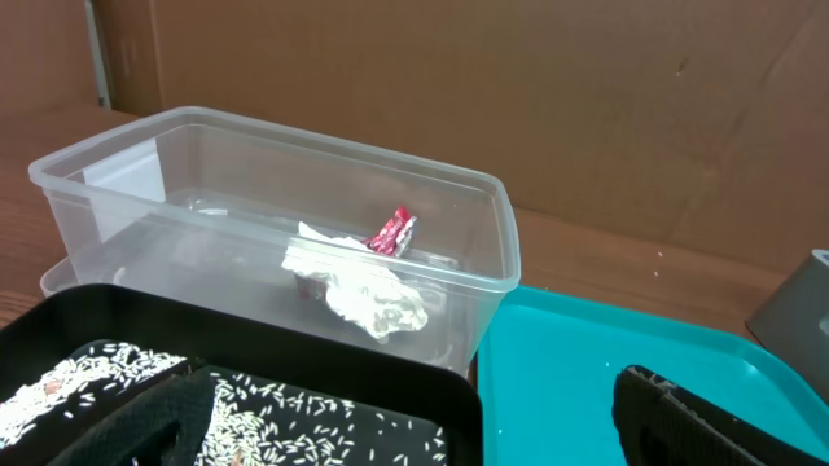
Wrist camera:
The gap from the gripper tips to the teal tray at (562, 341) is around 32 centimeters.
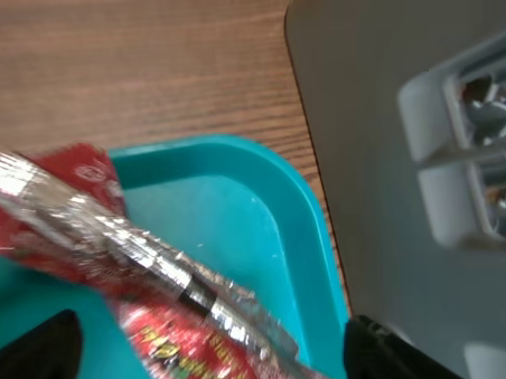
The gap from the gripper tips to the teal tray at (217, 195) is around 8 centimeters.
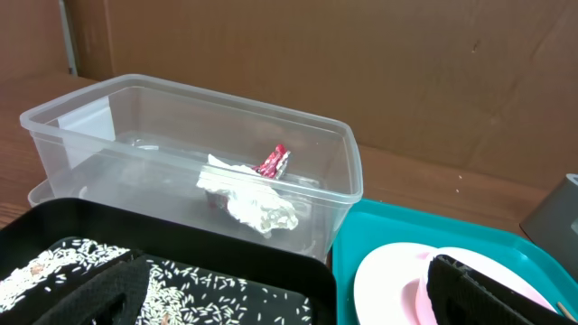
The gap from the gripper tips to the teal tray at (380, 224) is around 33 centimeters.
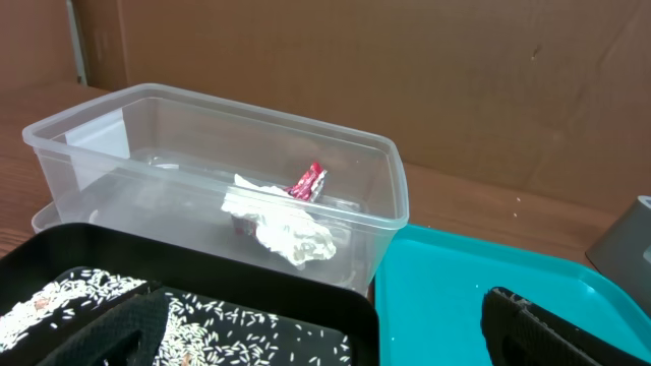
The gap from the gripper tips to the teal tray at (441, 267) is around 32 centimeters.
